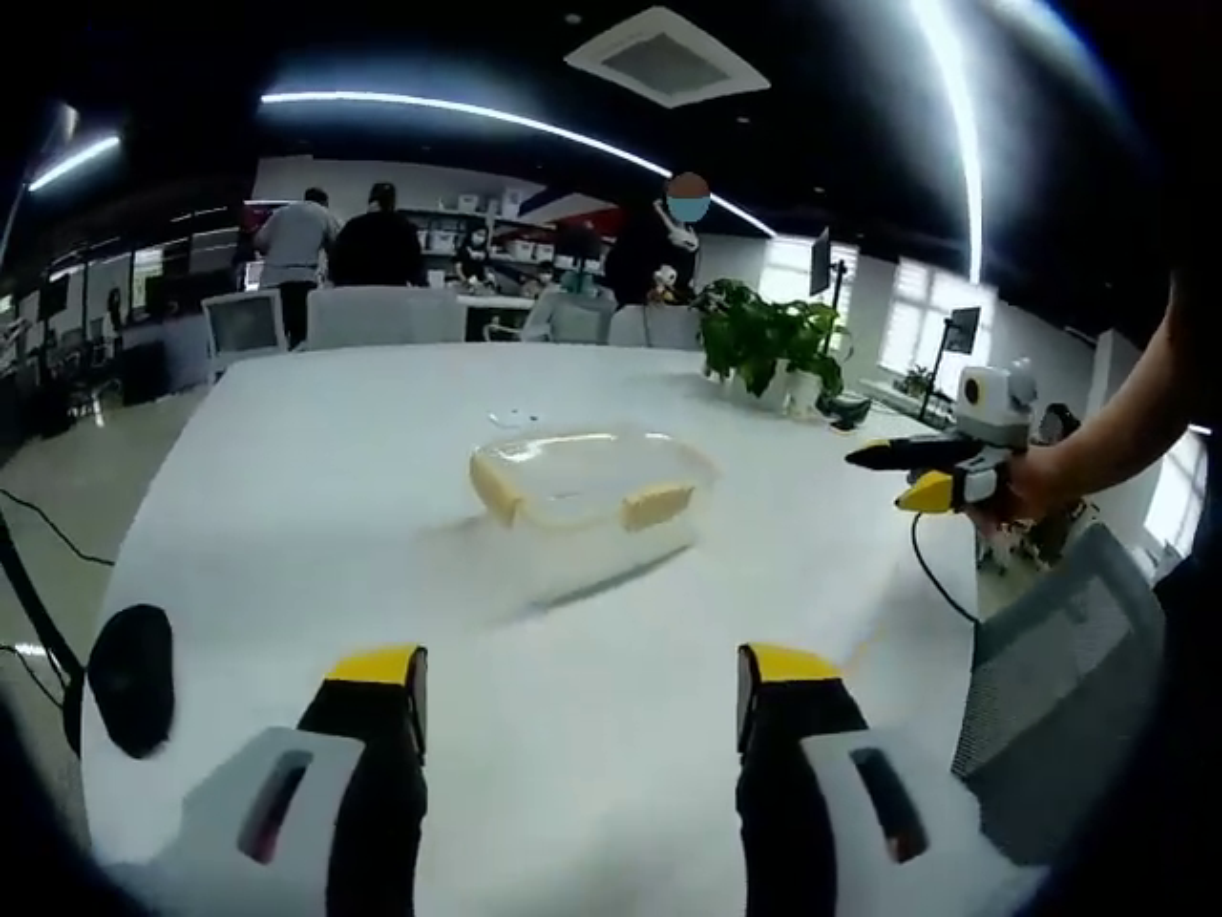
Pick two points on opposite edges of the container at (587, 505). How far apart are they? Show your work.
Real span ~ 12.0 cm
Edges: (579, 430), (623, 575)
Span in pixels = sqrt((623 - 579)**2 + (575 - 430)**2) = 152 px
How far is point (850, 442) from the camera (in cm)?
77.4
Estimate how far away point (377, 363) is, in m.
0.733
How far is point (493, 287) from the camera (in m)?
4.289
